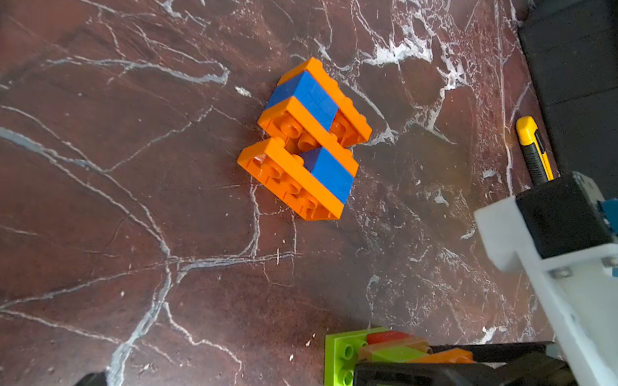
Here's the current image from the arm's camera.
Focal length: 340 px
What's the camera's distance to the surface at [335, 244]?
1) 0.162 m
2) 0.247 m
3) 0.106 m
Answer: 2) 0.247 m
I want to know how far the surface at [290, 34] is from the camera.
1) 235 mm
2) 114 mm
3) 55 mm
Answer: 1) 235 mm
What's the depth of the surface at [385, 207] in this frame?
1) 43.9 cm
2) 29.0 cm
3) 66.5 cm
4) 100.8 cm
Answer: 2) 29.0 cm
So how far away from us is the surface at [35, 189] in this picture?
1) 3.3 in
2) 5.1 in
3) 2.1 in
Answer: 2) 5.1 in
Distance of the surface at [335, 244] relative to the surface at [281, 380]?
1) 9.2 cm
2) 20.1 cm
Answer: 1) 9.2 cm
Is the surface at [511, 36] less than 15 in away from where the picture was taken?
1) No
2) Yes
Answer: 1) No
